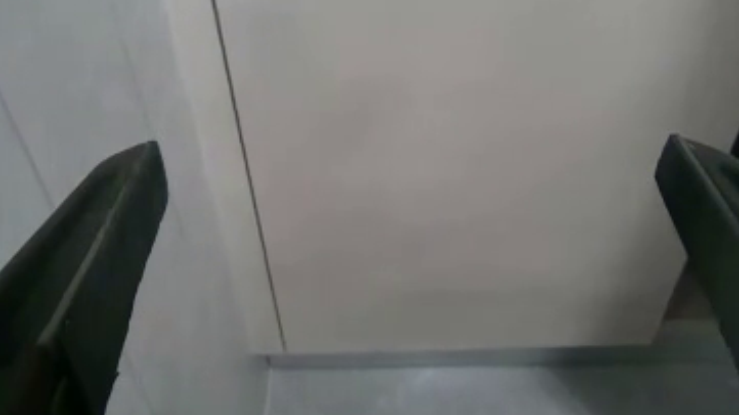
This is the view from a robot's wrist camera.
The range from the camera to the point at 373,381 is 0.781 meters.
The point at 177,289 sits 0.454 meters from the camera.
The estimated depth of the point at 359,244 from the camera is 0.599 meters.
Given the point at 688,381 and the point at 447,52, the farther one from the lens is the point at 688,381.
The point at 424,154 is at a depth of 0.527 meters.
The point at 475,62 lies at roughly 0.471 meters from the camera.
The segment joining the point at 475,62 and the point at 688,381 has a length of 0.525 meters.
